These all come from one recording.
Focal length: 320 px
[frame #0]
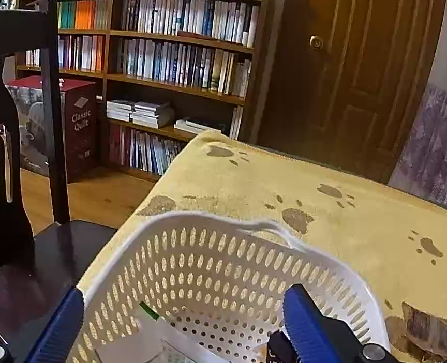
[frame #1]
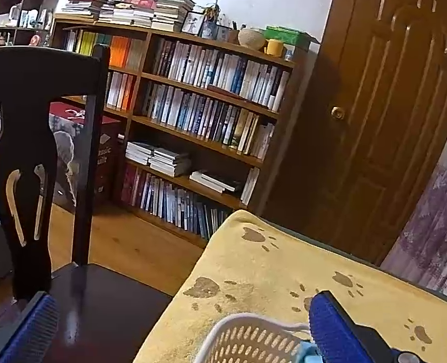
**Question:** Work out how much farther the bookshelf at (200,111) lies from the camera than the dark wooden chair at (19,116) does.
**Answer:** 1.22 m

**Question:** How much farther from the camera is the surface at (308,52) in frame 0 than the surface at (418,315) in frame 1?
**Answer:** 1.09 m

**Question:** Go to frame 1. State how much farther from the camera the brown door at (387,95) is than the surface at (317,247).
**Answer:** 0.97 m

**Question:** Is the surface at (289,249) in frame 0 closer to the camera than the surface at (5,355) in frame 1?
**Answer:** No

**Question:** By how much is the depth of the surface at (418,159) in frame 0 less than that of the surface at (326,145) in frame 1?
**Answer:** 0.39 m

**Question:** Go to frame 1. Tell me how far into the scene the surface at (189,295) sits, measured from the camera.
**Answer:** 0.34 m

